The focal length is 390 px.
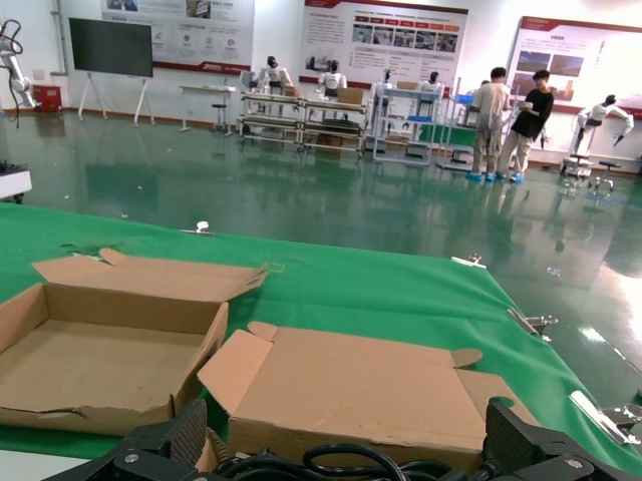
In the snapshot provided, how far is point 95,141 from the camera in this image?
16.997 feet

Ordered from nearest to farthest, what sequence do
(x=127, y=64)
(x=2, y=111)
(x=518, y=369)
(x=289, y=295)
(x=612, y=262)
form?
(x=518, y=369) → (x=289, y=295) → (x=612, y=262) → (x=2, y=111) → (x=127, y=64)

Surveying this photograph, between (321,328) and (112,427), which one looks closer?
(112,427)

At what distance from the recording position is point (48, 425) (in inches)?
13.24

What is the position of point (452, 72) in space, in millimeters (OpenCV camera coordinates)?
(2041, -2687, 6144)

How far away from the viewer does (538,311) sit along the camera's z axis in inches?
99.27

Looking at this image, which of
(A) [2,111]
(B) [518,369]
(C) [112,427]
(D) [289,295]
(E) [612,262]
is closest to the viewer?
(C) [112,427]

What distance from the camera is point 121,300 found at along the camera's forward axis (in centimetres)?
50.8

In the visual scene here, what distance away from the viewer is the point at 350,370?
1.488 ft

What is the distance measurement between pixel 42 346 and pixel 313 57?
6480 millimetres

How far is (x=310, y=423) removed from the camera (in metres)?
0.345

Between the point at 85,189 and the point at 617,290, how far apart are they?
452.1 cm

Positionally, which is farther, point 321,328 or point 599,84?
point 599,84

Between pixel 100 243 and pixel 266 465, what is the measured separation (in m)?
0.646

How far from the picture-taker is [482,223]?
13.212 ft

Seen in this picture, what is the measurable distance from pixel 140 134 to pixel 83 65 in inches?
55.29

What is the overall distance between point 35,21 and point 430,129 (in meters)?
5.957

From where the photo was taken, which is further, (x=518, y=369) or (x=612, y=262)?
(x=612, y=262)

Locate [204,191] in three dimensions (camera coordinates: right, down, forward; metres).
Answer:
(-1.196, -0.516, 3.949)

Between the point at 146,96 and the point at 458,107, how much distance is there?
4.869 m

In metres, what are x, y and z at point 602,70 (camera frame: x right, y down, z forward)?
(4.264, -2.639, 5.932)

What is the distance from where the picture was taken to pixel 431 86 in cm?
576.8

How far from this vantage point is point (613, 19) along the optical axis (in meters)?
5.762
